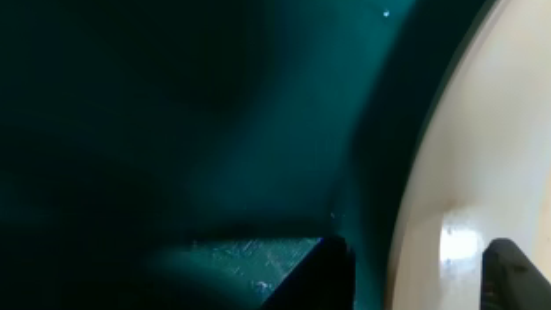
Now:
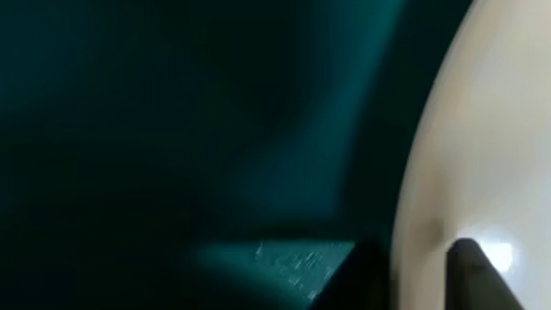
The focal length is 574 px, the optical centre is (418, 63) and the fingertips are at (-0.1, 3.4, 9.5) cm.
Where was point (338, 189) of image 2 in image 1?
[284, 186]
